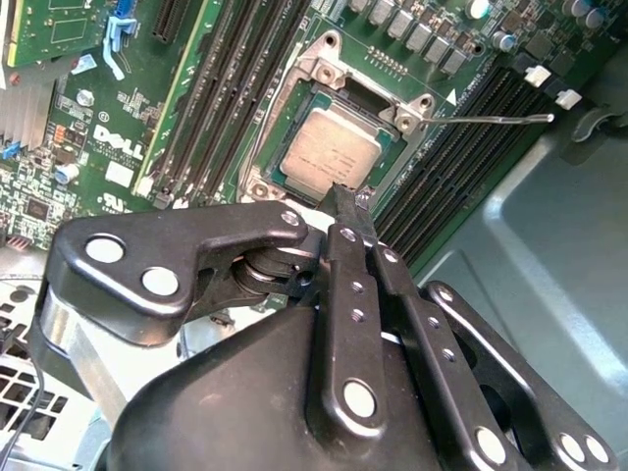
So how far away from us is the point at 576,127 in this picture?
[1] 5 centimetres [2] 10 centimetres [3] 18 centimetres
[3] 18 centimetres
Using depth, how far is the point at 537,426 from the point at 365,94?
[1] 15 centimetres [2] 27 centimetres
[1] 15 centimetres
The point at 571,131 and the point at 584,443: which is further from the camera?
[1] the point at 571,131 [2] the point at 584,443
[1] the point at 571,131
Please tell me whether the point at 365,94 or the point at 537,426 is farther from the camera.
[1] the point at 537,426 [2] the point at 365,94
[2] the point at 365,94
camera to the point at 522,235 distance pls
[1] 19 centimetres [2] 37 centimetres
[1] 19 centimetres
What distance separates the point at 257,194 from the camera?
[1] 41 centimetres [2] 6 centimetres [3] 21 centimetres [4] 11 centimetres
[3] 21 centimetres
